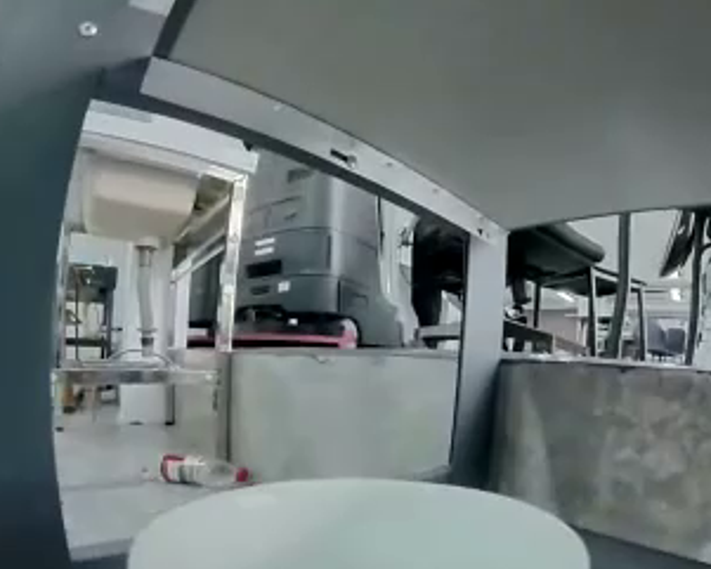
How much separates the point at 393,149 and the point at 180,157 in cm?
75.0

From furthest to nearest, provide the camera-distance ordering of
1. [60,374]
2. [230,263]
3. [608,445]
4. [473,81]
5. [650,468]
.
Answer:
[230,263], [60,374], [608,445], [650,468], [473,81]

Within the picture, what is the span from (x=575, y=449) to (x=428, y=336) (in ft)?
2.748

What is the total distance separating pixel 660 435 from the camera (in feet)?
0.639

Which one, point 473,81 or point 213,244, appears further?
point 213,244

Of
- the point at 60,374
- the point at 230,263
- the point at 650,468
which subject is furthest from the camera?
the point at 230,263

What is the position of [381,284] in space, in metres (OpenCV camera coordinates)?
(0.109, -0.002, 1.544)

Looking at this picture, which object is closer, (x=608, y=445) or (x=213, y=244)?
(x=608, y=445)

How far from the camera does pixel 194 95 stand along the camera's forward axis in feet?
0.522

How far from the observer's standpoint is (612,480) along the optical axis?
20.9 centimetres

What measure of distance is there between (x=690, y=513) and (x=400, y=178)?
312 mm

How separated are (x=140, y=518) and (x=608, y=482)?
2.189ft

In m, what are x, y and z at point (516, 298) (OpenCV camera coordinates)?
(0.523, 0.028, 1.125)

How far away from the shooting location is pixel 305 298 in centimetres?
128.0

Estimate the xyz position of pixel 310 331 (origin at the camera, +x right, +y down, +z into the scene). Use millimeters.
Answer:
(-155, 158, 1223)

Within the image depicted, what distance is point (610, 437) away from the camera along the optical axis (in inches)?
8.70

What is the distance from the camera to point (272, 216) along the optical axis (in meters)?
1.439

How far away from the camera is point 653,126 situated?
0.148 meters

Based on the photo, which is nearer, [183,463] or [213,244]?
[183,463]

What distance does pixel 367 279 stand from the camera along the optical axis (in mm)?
1450

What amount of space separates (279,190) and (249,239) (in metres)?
0.235

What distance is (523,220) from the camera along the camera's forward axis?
11.37 inches

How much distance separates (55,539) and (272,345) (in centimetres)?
119.5
